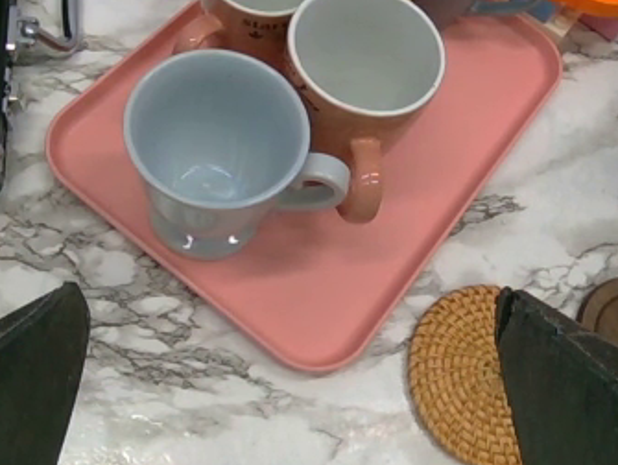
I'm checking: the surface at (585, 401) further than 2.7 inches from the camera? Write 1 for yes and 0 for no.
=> 1
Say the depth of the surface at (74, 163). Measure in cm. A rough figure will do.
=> 42 centimetres
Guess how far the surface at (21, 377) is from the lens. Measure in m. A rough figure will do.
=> 0.12 metres
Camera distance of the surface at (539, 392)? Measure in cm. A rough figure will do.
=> 12 centimetres
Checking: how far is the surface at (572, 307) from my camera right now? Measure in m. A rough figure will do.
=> 0.44 metres
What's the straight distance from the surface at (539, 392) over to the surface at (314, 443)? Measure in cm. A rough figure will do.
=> 28 centimetres
